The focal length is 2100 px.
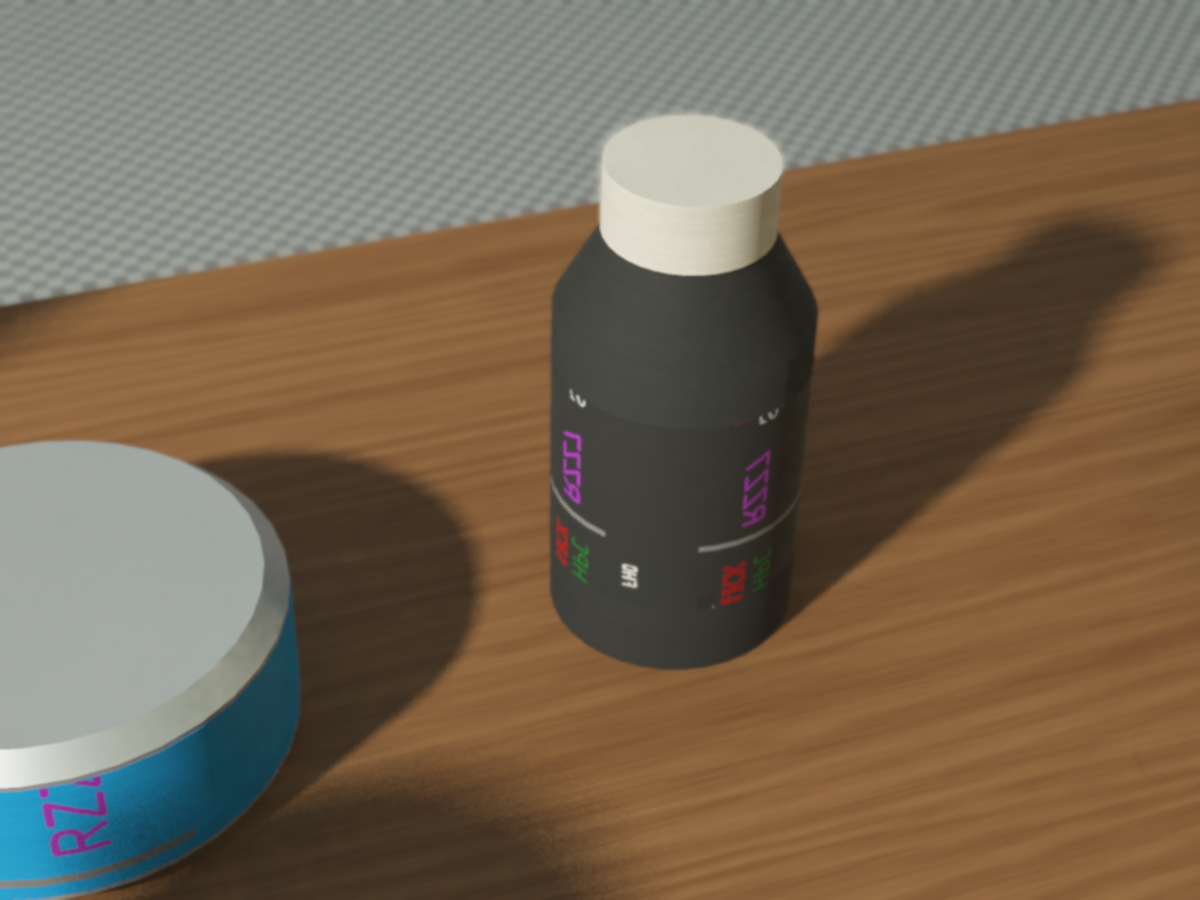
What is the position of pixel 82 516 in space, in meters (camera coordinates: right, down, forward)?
(-0.090, 0.012, 0.365)

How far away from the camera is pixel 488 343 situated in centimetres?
46.8

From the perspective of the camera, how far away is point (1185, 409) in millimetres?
454

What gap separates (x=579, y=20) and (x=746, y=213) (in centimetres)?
212.2

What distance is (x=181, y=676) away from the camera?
1.099 feet

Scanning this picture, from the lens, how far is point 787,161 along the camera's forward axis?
2.17 metres

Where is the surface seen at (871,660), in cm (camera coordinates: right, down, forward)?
(5.0, 3.9, 39.1)

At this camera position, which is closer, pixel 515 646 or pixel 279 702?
pixel 279 702

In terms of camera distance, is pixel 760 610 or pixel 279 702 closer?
pixel 279 702

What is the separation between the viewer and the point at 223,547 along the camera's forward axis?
36.0 cm

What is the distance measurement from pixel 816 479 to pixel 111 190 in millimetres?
1773

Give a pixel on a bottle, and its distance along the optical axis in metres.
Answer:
(679, 401), 0.350 metres

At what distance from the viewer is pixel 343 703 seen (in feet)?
1.25

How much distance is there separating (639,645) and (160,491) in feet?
0.30

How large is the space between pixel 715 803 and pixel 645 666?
3.5 cm

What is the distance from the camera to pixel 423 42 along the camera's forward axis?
7.752 ft

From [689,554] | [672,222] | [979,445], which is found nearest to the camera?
[672,222]

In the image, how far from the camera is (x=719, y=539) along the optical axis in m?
0.37
